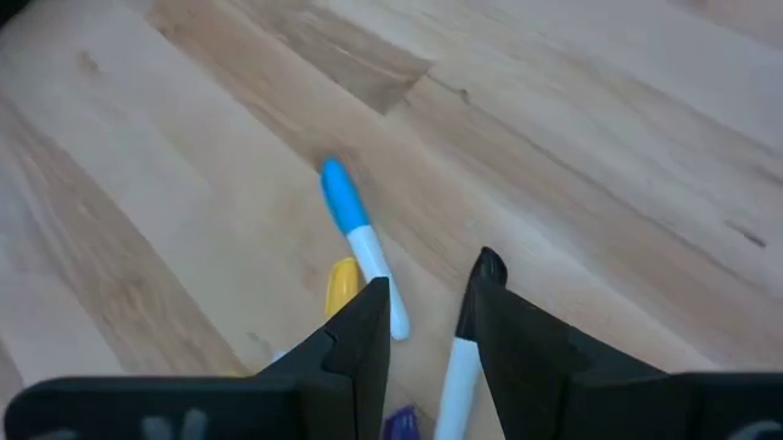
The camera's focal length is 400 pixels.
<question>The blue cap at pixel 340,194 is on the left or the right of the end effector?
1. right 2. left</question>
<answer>2</answer>
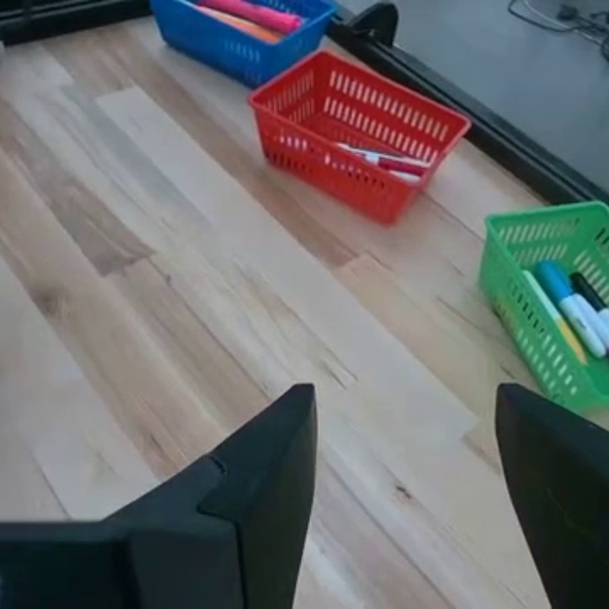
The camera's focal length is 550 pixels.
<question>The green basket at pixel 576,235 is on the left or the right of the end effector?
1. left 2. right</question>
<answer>2</answer>
